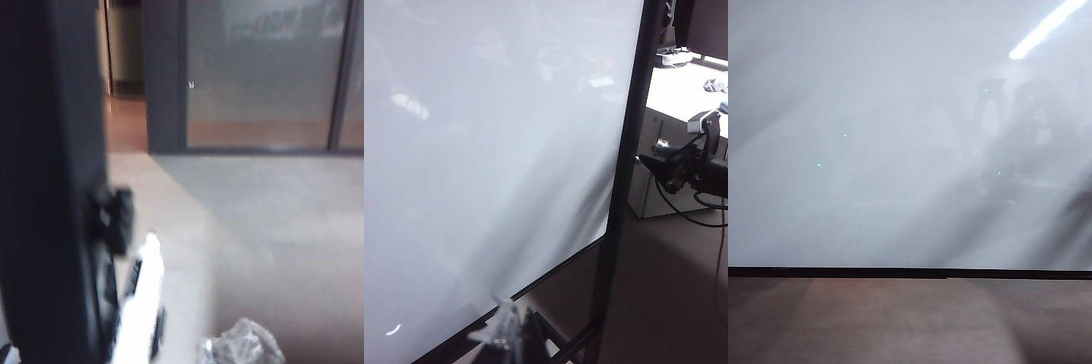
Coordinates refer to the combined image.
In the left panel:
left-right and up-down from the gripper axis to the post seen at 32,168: Left 2.2 centimeters and up 3.6 centimeters.
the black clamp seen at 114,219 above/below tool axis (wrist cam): Up 1.7 centimeters.
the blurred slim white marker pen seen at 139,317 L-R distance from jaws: Right 0.6 centimeters.
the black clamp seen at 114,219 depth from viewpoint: 11.4 centimeters.
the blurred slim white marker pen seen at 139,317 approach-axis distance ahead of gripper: 3.4 centimeters.
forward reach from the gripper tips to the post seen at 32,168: 2.7 centimeters.
